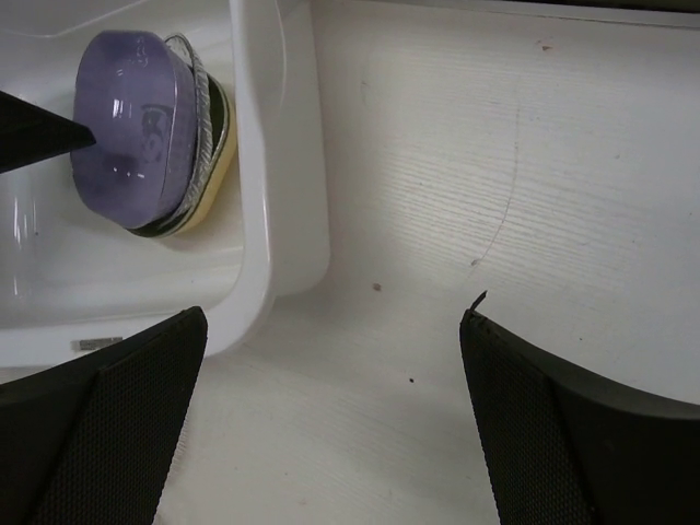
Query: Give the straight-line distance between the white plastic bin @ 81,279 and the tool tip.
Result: 38.3cm
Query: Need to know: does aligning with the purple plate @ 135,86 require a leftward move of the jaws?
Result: Yes
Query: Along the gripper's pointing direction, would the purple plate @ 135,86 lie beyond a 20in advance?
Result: No
